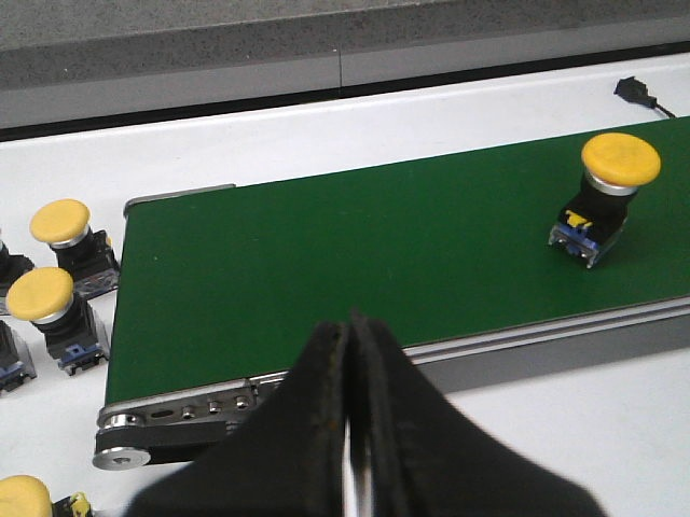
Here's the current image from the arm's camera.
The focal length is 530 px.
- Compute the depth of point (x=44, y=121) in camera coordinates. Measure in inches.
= 21.1
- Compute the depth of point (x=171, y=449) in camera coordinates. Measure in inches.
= 10.9
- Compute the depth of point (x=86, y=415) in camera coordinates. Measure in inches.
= 13.7
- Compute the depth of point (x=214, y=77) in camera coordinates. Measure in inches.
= 20.7
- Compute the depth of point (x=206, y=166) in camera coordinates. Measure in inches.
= 19.8
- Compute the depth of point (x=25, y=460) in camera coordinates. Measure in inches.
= 13.0
